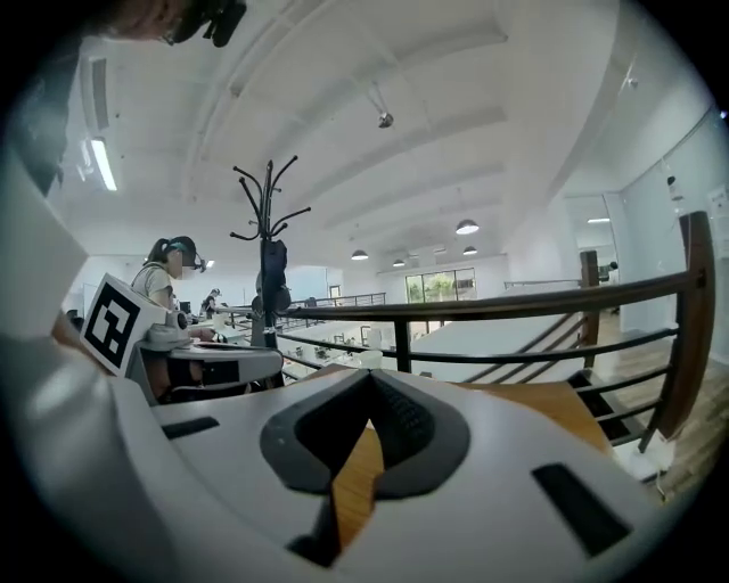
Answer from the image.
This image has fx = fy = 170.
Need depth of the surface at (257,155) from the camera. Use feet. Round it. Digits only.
8
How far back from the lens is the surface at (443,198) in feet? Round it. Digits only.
13
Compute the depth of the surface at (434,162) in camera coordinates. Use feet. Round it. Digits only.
10
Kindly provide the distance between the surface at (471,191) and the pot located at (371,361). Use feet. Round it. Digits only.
16
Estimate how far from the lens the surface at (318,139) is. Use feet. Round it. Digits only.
8
